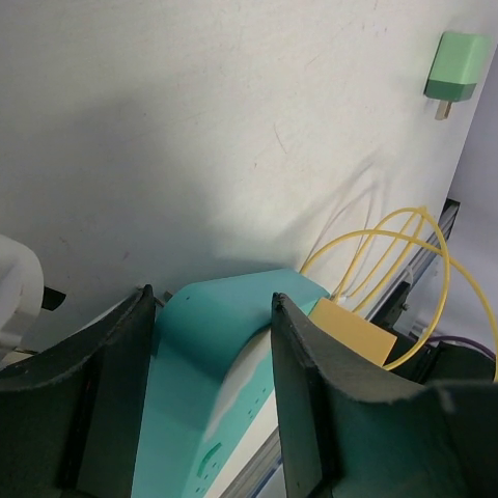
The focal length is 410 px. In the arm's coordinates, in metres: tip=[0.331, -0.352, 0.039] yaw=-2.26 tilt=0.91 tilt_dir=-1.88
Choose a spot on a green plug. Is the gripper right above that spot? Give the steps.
Green plug: pixel (463, 52)
Where the gripper would land: (213, 299)
Error right in the image: about 0.268 m
Error up in the image: about 0.058 m
Image right, in the arm's axes = (cos(yaw), sin(yaw)) = (cos(-2.26), sin(-2.26)) = (-0.636, -0.772)
Image up, in the arm's axes = (-sin(yaw), cos(yaw)) = (0.772, -0.636)
Move = error right * image right + error up * image up = 0.268 * (-0.636, -0.772) + 0.058 * (0.772, -0.636) = (-0.126, -0.244) m
Goal = tip + move = (0.331, -0.352) + (-0.126, -0.244) = (0.205, -0.596) m
Length of the move = sqrt((-0.126)^2 + (-0.244)^2) = 0.275 m
Lined up (within 0.02 m)? 0.275 >= 0.02, so no
